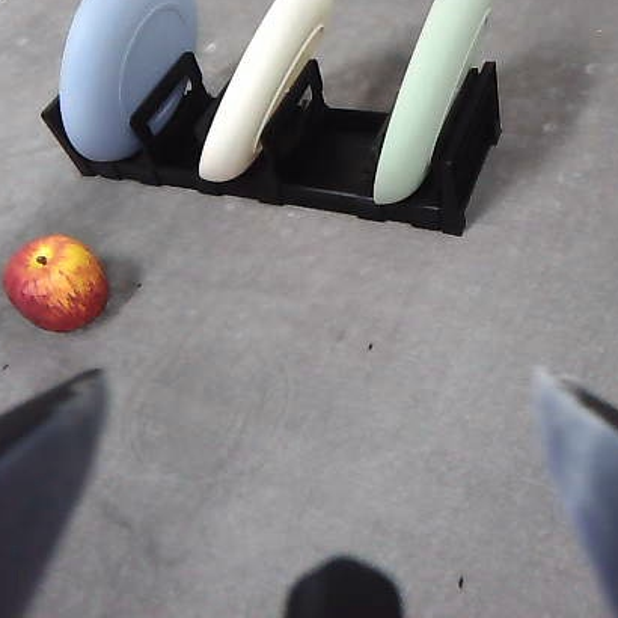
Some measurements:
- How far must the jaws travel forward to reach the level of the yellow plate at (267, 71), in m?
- Still 0.375 m.
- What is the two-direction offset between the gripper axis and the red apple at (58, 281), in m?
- Shift 0.210 m to the left and 0.133 m down.
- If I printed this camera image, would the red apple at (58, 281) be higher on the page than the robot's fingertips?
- Yes.
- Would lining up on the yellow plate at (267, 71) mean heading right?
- No.
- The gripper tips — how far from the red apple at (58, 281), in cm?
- approx 43.6 cm
